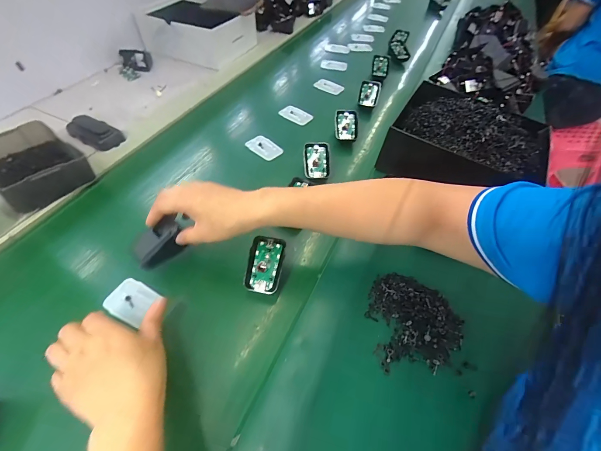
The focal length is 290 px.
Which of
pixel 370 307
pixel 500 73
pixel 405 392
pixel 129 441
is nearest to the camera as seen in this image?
pixel 129 441

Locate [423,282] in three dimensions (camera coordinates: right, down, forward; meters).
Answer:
(0.165, 0.076, 0.386)

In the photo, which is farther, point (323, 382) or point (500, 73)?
point (500, 73)

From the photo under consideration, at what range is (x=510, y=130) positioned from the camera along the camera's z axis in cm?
48.6

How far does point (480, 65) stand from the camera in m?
0.65

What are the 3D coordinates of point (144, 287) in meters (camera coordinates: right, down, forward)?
(-0.197, 0.079, 0.363)

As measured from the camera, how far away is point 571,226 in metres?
0.21

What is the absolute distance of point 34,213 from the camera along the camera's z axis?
16.53 inches

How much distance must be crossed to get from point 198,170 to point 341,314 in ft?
1.12

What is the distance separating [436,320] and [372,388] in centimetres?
11.5

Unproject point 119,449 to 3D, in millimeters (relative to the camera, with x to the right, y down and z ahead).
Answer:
(-127, 156, 201)

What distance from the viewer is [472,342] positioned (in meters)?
0.34

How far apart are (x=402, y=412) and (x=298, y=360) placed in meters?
0.12

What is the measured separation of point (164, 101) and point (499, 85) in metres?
0.73

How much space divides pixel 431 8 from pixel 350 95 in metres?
0.78

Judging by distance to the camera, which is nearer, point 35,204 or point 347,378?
point 347,378

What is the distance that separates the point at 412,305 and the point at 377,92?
0.47 meters

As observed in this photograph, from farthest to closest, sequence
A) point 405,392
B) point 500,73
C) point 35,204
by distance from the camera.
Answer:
point 500,73
point 35,204
point 405,392

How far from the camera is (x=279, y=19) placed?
855mm

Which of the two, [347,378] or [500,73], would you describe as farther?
[500,73]

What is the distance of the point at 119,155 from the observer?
0.52 metres

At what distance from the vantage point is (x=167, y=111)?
59.1 centimetres

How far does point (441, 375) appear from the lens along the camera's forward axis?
31.7 cm
